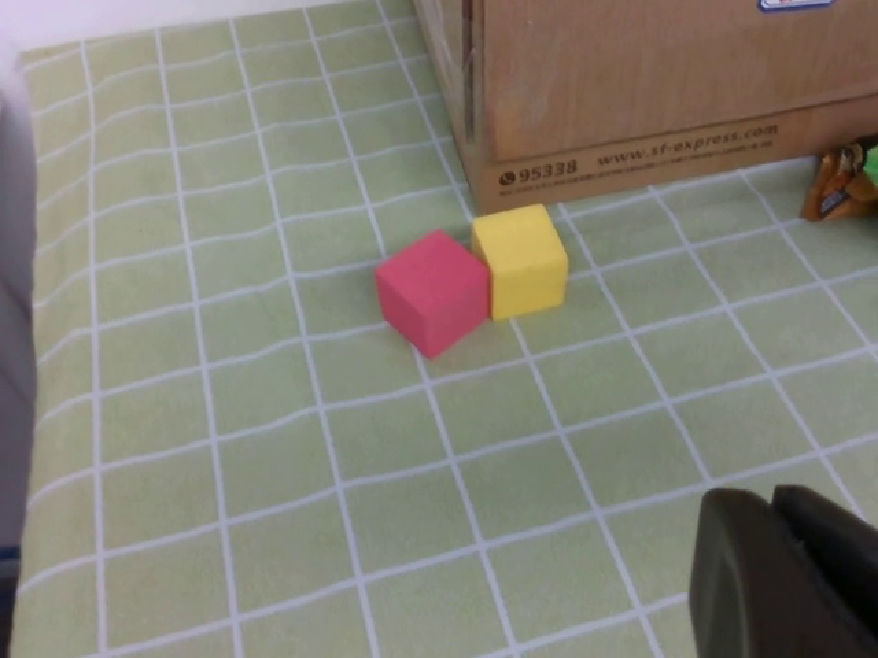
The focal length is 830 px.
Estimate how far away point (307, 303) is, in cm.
42.6
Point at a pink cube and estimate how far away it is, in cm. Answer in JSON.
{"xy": [434, 287], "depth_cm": 38.0}
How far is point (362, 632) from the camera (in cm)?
32.1
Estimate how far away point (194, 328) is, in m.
0.419
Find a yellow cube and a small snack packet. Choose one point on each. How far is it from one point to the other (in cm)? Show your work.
Yellow cube: pixel (519, 246), depth ≈ 39.3 cm
Small snack packet: pixel (843, 191), depth ≈ 44.2 cm
Difference across the image ≈ 17.9 cm
Depth difference = 44.2 − 39.3 = 4.9 cm
Distance = √(difference across the image² + depth difference²) = √(17.9² + 4.9²) = 18.6 cm
